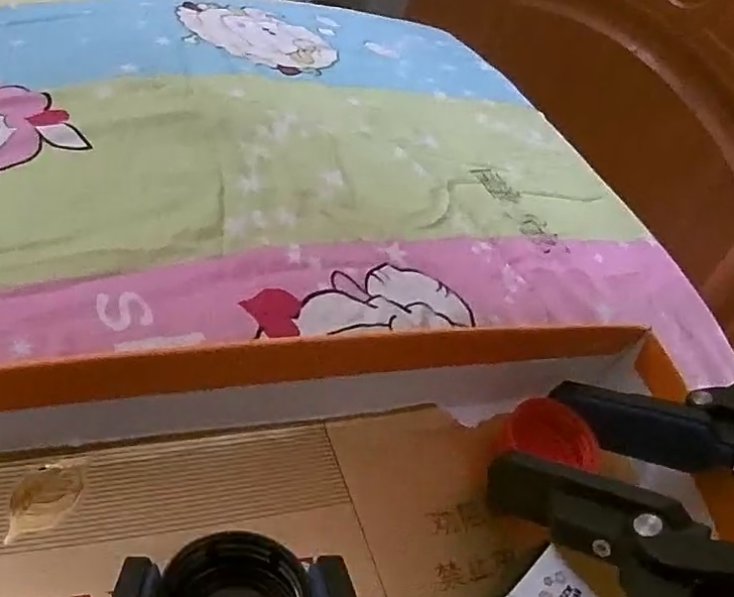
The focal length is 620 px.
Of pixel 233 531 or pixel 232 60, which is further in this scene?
pixel 232 60

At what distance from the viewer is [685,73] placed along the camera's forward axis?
1.764 feet

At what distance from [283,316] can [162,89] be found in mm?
145

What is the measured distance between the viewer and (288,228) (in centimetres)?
21.8

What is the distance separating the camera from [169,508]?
128 mm

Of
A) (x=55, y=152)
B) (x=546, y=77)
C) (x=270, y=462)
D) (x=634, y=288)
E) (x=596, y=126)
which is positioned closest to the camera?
(x=270, y=462)

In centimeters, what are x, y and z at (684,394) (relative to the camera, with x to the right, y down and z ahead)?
(10.5, 2.6, 18.3)

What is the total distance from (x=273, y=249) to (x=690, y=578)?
15.8 cm

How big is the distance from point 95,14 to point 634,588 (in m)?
0.37

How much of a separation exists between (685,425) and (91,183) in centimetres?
20.6

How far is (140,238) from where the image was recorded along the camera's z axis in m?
0.19

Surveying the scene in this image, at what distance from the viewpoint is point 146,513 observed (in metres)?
0.12

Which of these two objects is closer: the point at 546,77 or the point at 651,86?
the point at 651,86

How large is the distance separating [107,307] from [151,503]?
0.213 ft

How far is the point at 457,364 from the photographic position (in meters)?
0.17

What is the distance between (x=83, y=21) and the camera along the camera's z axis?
0.989 ft

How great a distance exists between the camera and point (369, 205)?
24.5 centimetres

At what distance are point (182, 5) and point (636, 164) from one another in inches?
18.61

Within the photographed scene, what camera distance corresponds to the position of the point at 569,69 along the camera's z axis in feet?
2.19

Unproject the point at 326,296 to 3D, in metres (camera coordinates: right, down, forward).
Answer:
(-0.013, 0.000, 0.198)

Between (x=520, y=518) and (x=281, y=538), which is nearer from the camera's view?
(x=281, y=538)

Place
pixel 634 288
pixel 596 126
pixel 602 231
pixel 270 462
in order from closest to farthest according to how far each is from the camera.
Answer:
pixel 270 462
pixel 634 288
pixel 602 231
pixel 596 126

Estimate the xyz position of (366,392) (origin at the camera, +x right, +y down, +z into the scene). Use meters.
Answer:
(0.000, 0.024, 0.159)
